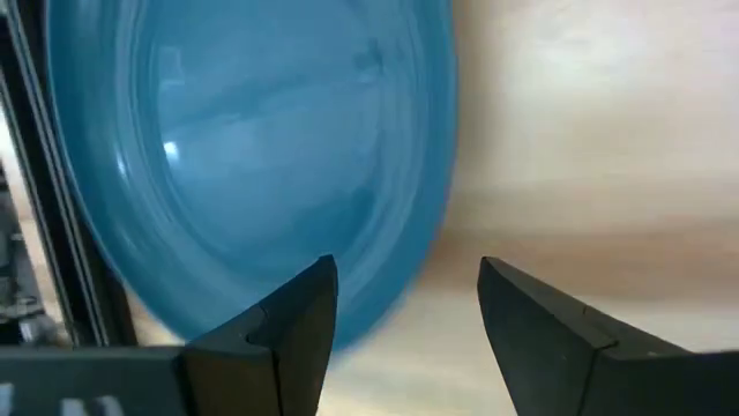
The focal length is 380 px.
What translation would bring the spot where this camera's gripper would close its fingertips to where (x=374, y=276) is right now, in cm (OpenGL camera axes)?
(-0.8, -1.0, -5.3)

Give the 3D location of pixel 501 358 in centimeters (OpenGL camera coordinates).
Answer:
(3.2, -3.6, -9.1)

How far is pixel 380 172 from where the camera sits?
15.5cm

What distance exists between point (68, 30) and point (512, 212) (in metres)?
0.260

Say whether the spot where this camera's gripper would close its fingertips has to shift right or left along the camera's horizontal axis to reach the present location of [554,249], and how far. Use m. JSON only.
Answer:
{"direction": "right", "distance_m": 0.053}

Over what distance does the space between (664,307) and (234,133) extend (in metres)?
0.194

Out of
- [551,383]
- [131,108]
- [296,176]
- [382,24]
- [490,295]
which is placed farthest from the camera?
[131,108]

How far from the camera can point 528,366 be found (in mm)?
79

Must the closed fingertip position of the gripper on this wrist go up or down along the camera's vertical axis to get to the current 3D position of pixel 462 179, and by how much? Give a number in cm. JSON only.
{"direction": "up", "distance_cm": 3.0}

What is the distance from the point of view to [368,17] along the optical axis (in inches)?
5.57

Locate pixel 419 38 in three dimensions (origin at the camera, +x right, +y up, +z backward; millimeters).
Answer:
(18, 62, -135)

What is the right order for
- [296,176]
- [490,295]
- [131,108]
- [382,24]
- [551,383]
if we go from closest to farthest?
1. [551,383]
2. [490,295]
3. [382,24]
4. [296,176]
5. [131,108]

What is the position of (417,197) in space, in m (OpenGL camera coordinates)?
(0.019, 0.005, -0.148)

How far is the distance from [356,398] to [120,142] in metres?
0.213

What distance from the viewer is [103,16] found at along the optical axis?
0.214 metres

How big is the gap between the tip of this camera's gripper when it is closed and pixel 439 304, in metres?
0.053

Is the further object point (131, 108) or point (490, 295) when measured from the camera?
point (131, 108)

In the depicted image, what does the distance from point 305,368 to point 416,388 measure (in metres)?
0.113

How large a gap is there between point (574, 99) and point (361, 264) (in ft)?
0.336

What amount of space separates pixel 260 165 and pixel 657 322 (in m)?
0.174

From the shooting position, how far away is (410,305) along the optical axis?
0.162m

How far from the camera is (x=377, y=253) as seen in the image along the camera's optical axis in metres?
0.162

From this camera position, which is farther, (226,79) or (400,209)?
(226,79)

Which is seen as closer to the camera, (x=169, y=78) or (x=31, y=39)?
(x=169, y=78)

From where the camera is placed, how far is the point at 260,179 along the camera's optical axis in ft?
0.632

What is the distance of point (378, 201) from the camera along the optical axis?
0.520ft

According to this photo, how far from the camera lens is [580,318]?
0.227 ft
